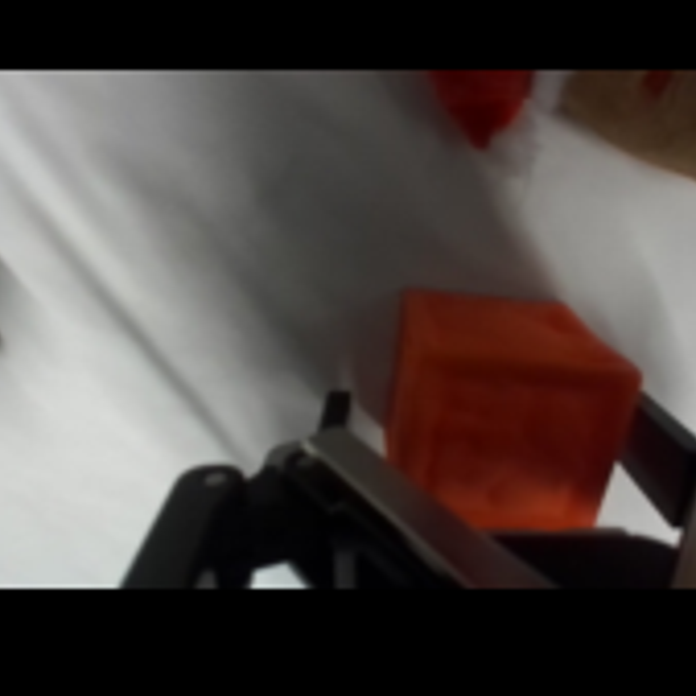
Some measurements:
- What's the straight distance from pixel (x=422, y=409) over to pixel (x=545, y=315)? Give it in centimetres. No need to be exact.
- 6 centimeters
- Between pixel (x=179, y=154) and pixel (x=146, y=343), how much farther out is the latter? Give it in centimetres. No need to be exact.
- 2 centimeters
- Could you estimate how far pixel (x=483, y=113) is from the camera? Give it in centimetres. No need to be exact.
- 12 centimeters
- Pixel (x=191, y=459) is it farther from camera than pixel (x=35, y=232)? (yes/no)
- yes
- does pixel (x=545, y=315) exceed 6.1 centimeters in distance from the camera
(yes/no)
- yes
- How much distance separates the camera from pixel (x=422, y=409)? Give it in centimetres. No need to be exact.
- 12 centimeters
